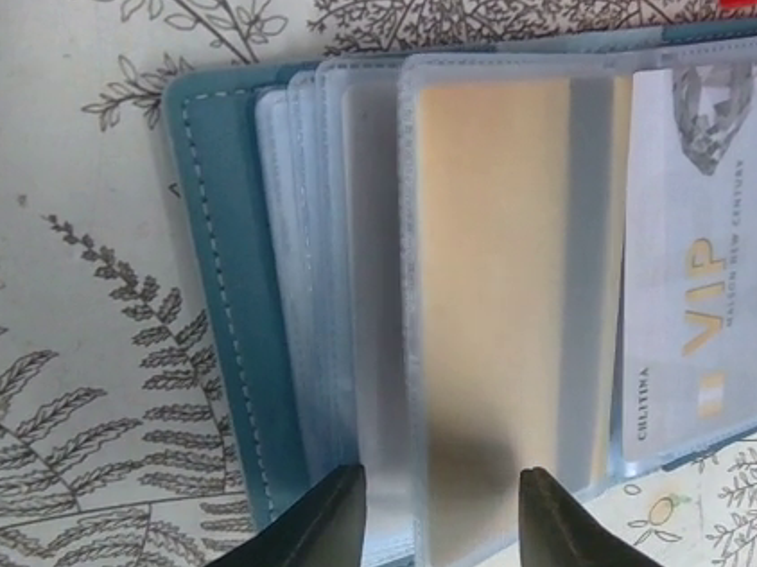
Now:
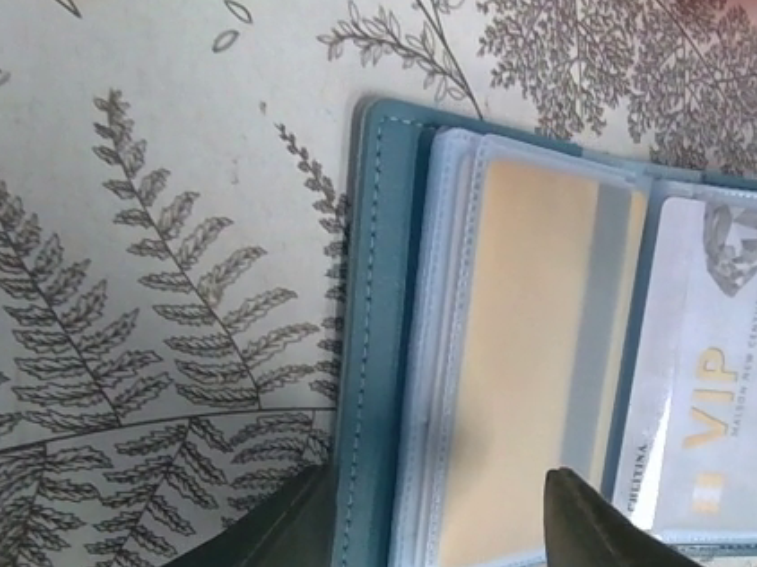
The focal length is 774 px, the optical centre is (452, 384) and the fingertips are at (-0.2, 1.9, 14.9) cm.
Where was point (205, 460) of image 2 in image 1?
out of view
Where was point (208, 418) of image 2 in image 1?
[18, 529]
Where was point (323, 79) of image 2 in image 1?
[99, 154]
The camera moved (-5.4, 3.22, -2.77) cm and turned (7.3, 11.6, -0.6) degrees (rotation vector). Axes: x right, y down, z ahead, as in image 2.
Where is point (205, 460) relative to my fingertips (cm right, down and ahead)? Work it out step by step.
Match in image 1: out of view, so can't triangulate
Depth by eye ≈ 13.5 cm
Right of the camera = (x - centre x) × depth / focal length = (205 - 452) × 13.5 / 774 = -4.3 cm
Down from the camera = (y - centre y) × depth / focal length = (460 - 384) × 13.5 / 774 = 1.3 cm
Offset = (right, down, depth) - fingertips = (-4.3, 1.3, 13.5) - (-0.2, 1.9, 14.9) = (-4.1, -0.6, -1.4) cm
Would the fingertips close on that exact spot? maybe
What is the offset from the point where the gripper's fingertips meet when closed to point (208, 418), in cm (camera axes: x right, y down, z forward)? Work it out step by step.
Match in image 1: (18, 529)
Lens distortion: small
Without the rotation = (18, 529) rotated by (-7.3, -11.6, 0.6) degrees = (-243, 660)
Disparity in x = -243 - 208 = -451 px
Pixels from centre = -243 - 452 = -695 px
Depth = (focal length × move right - pixels from centre × move ahead) / disparity = (774 × (-5.4) - (-695) × (-2.77)) / (-451) = (-4179.6 - 1925.15) / (-451) = -6104.75 / (-451) = 13.5 cm
Right of the camera = (x - centre x) × depth / focal length = (208 - 452) × 13.5 / 774 = -4.3 cm
Down from the camera = (y - centre y) × depth / focal length = (418 - 384) × 13.5 / 774 = 0.6 cm
Offset = (right, down, depth) - fingertips = (-4.3, 0.6, 13.5) - (-0.2, 1.9, 14.9) = (-4.1, -1.3, -1.4) cm
Would the fingertips close on that exact spot? no
